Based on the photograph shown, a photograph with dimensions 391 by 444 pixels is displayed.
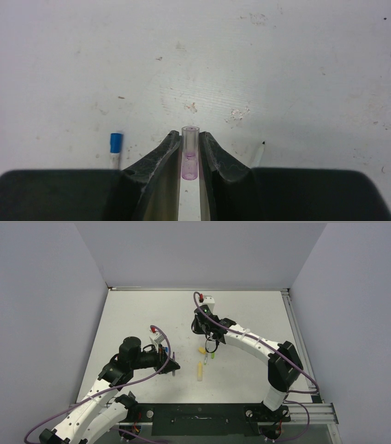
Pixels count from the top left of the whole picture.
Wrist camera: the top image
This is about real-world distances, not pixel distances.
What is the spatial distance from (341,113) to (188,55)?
226 mm

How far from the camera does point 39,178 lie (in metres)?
0.032

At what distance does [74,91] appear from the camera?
361 mm

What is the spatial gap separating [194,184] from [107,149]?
160mm

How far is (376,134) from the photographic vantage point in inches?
9.81

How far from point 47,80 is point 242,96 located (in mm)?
361

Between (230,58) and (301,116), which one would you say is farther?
(230,58)

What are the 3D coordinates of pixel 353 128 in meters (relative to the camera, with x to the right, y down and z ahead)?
(0.206, 0.023, 0.255)

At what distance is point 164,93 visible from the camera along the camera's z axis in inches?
12.58

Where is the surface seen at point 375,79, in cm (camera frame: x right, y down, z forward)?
(23.1, -4.0, 25.2)

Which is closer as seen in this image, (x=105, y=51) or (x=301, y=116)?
(x=301, y=116)

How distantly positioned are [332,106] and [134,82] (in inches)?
11.55

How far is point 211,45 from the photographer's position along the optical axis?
30.5 centimetres

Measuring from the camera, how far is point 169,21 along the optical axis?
0.323m

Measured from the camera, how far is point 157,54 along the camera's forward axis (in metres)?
0.325

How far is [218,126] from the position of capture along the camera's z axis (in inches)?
11.68

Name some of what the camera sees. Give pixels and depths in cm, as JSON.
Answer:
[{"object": "pink cap", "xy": [190, 159], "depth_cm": 14.9}, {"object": "blue pen", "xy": [115, 147], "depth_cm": 32.4}]
